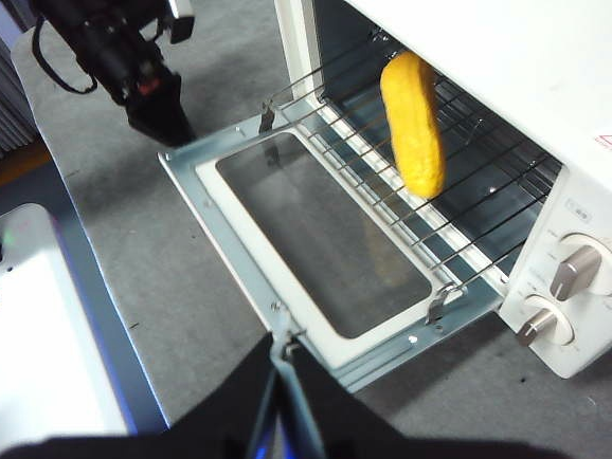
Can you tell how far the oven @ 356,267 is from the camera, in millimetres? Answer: 439 millimetres
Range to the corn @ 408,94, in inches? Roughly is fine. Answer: 14 inches
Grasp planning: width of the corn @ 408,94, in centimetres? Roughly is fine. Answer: 3 centimetres
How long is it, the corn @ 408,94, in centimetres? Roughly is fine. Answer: 12 centimetres
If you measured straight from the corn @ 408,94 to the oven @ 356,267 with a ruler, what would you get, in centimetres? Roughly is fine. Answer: 16 centimetres
